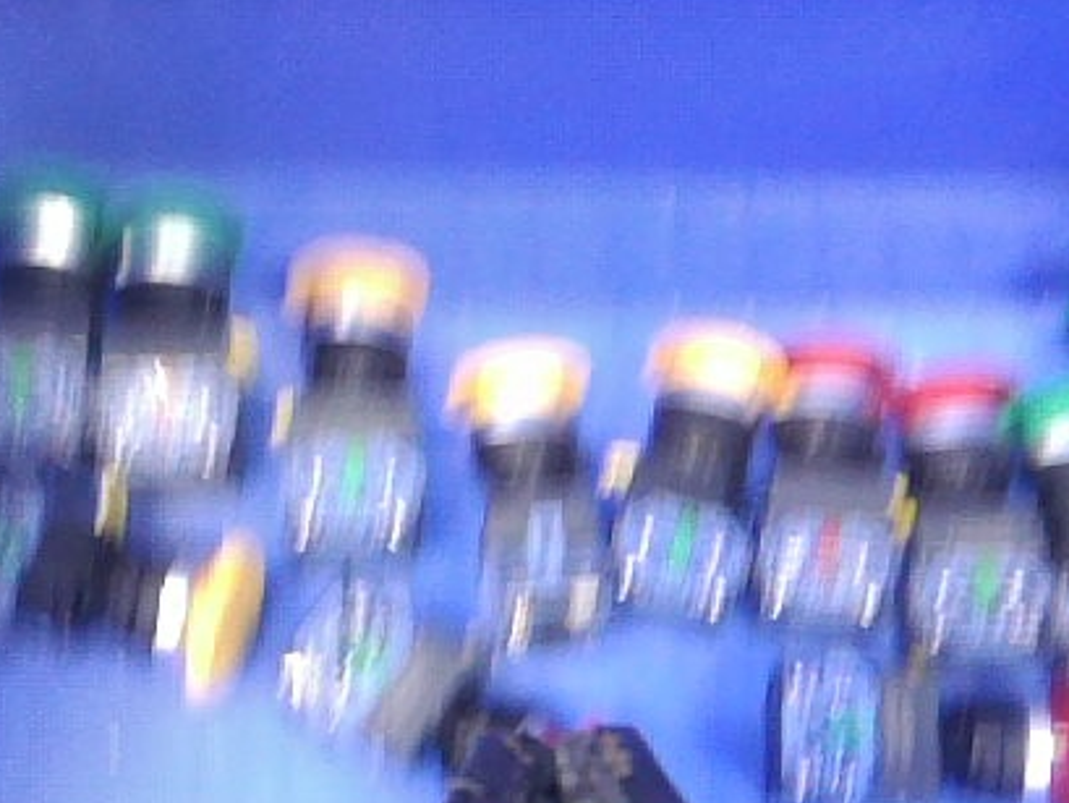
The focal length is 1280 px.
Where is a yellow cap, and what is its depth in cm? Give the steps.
Location: (510, 380)
Edge pixels: (451, 388), (586, 374)
Apparent size = √((586 - 451)² + (388 - 374)²) = 136 px
Physical size ≈ 3.6 cm
Depth = focal length × physical size / apparent size = 1280 × 3.6 / 136 = 33.9 cm
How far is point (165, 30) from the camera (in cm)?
31.5
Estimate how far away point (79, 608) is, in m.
0.31
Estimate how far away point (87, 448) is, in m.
0.32
